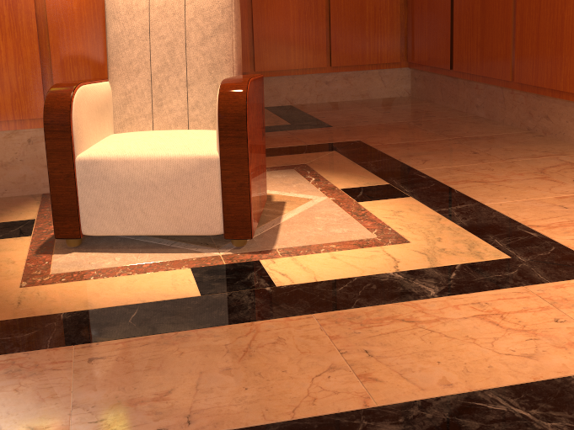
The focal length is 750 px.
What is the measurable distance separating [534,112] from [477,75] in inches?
25.9

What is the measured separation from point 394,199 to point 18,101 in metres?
1.75

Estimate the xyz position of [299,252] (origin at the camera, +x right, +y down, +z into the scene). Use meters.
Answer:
(0.04, 0.13, 2.64)

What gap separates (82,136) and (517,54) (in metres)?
2.93

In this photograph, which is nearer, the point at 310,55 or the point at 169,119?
the point at 169,119

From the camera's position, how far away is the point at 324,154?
13.7ft

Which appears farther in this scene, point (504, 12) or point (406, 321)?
point (504, 12)

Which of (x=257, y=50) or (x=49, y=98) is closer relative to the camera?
(x=49, y=98)

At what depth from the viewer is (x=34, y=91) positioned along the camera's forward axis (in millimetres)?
3354

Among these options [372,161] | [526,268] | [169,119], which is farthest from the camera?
[372,161]

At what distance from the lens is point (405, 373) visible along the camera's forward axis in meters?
1.82

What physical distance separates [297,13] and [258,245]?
3.47m

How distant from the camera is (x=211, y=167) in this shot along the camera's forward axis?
2598 mm

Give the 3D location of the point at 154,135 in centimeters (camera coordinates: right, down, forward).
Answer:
(-49, -30, 276)

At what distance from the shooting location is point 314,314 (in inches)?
84.6

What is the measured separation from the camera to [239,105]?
2.54 meters

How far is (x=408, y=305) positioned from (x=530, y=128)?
2.78m

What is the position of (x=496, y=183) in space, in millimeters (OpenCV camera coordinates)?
(951, -149, 3459)

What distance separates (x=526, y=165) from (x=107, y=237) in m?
2.11

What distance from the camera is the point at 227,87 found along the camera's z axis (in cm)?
257

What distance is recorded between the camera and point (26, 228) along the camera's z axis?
9.86 ft

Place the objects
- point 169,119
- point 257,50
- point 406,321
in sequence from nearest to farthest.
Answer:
point 406,321
point 169,119
point 257,50

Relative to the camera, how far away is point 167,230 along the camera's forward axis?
2.68 m
